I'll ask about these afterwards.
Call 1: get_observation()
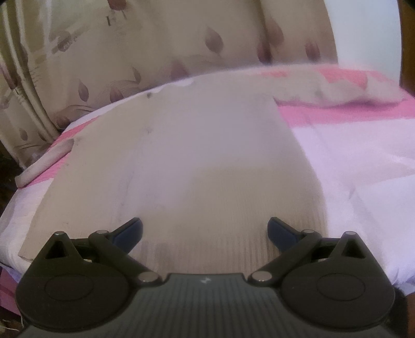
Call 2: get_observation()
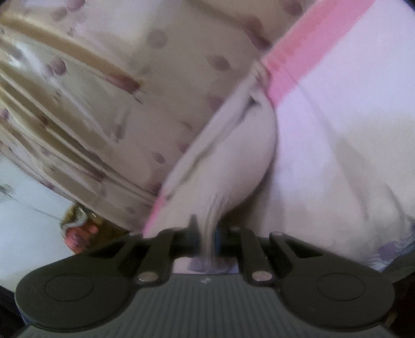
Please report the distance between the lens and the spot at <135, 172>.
89.0 cm or so.
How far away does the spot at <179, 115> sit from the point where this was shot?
Roughly 69.7 cm from the viewpoint.
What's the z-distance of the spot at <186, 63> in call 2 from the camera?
Around 56.9 cm.
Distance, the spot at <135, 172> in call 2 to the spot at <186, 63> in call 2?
Roughly 56.1 cm in a straight line.
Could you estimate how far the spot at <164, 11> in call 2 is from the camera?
Roughly 44.9 cm from the viewpoint.
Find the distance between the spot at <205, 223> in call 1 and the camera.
I'd say 16.7 cm.
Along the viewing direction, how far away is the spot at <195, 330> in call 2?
It's 3.3 cm away.
